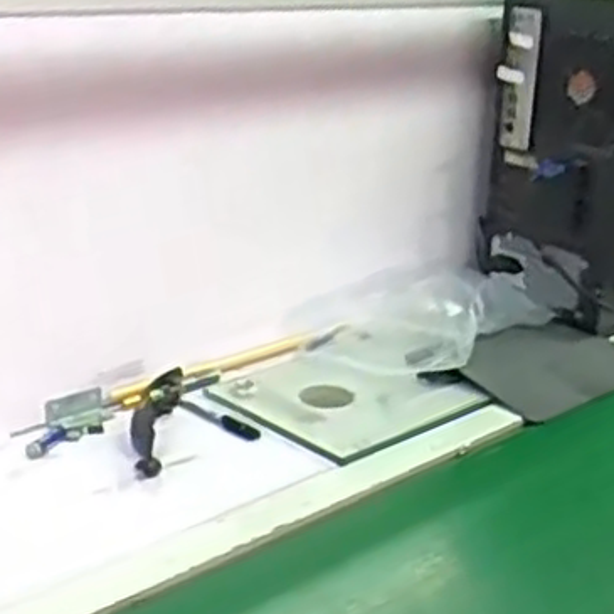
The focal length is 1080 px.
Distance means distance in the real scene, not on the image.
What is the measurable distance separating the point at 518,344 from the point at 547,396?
0.298 feet

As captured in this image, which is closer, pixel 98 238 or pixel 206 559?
pixel 206 559

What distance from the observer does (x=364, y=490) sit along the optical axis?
0.95 meters

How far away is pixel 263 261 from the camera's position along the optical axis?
3.837ft

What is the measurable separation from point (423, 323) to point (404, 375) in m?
0.06

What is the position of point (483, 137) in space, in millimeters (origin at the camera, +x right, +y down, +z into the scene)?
(218, -208, 1337)

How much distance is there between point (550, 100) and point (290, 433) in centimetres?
52.5

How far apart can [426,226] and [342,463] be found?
46.5 cm

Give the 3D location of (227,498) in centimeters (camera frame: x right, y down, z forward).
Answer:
(-6.8, 16.5, 92.5)

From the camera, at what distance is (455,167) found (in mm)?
1350

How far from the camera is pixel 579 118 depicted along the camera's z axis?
49.24 inches

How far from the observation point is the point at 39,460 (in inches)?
38.61

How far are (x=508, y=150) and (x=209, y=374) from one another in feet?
1.54

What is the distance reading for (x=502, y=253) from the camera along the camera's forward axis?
1.35 metres

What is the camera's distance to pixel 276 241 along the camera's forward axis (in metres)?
1.18

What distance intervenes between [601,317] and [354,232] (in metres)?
0.31

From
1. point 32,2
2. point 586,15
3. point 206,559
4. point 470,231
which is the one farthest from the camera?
point 470,231

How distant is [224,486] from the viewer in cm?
94.2

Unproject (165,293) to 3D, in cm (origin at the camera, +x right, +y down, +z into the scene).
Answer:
(-13.8, -1.2, 108.7)

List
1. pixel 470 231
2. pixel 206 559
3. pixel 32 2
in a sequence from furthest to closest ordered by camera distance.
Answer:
pixel 470 231
pixel 32 2
pixel 206 559

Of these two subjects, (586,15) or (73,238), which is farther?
(586,15)

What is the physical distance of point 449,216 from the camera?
4.444ft
